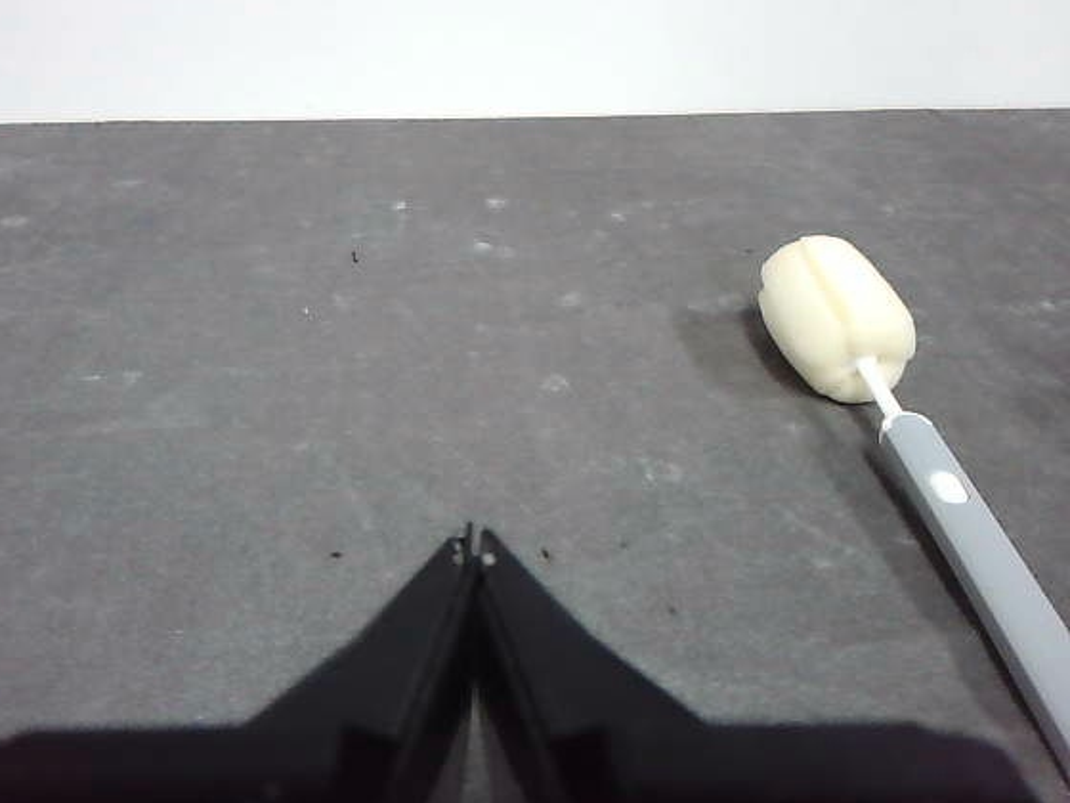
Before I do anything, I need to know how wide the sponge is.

Roughly 0.050 metres.

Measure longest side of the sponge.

Roughly 0.081 metres.

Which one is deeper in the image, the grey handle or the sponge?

The sponge.

